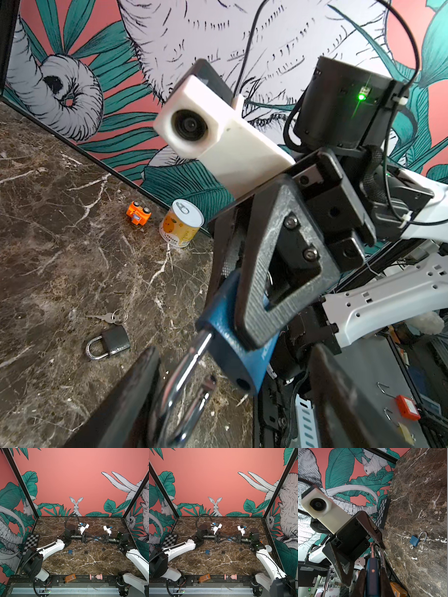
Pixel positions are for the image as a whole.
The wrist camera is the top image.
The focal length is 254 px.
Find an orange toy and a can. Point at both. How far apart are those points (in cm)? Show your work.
Orange toy: at (138, 213), depth ~ 50.0 cm
Can: at (182, 223), depth ~ 50.4 cm
Offset across the image ~ 8.8 cm
Depth offset = 50.4 - 50.0 = 0.4 cm
Total distance = sqrt(offset across the image**2 + depth offset**2) = sqrt(8.8**2 + 0.4**2) = 8.8 cm
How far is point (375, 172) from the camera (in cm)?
21.9
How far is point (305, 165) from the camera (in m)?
0.160
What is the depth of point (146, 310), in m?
0.398
